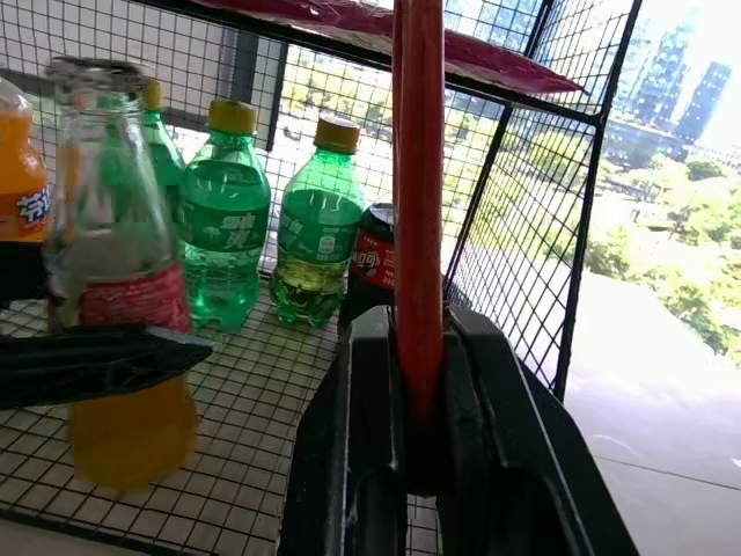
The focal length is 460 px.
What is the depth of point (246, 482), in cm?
23.8
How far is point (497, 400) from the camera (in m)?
0.06
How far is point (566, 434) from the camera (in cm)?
6.1
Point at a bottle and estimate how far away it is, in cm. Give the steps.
Pixel: (322, 199)
Edges: (295, 321), (342, 119)
Apparent size = √((342 - 295)² + (321 - 119)²) = 207 px
Actual size ≈ 16.0 cm
Distance from the camera = focal length × actual size / apparent size = 460 × 16.0 / 207 = 35.6 cm
